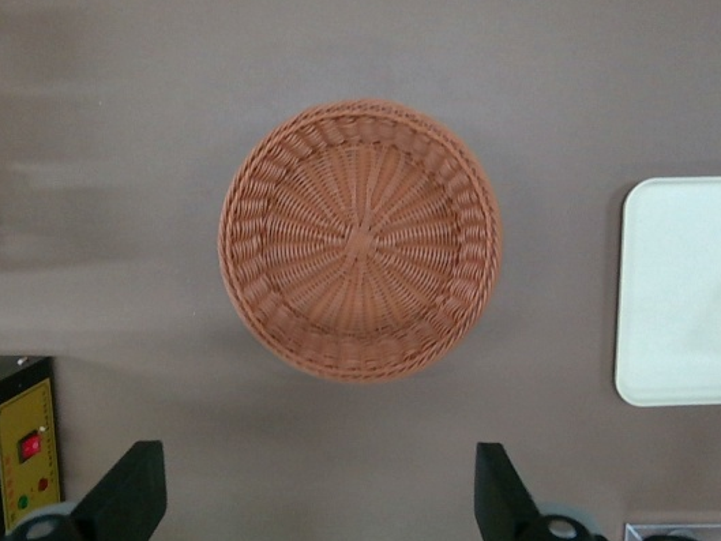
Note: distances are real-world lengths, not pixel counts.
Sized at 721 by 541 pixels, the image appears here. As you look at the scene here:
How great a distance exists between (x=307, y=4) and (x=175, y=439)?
0.522m

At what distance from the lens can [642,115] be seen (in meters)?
0.584

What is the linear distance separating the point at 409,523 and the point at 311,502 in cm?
12.5

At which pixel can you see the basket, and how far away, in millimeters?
(360, 240), 589 millimeters

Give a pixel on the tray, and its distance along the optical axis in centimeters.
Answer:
(680,301), 60.9 centimeters

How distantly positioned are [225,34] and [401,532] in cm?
61.8

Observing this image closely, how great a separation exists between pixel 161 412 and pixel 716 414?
0.669 m

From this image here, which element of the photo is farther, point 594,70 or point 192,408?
point 192,408

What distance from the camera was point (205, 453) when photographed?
63.8 cm

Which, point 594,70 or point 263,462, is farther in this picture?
point 263,462

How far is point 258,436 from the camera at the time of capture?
635mm

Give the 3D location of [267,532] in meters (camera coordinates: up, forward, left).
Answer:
(-0.326, 0.651, 0.116)

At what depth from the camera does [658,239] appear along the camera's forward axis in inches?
23.57

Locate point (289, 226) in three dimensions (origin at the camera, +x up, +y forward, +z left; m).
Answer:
(0.048, 0.589, 0.079)

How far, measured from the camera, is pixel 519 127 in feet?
1.923

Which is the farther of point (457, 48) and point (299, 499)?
point (299, 499)

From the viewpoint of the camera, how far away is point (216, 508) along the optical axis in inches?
25.48

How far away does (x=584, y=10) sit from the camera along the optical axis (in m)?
0.571

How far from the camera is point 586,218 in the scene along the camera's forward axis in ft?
1.965
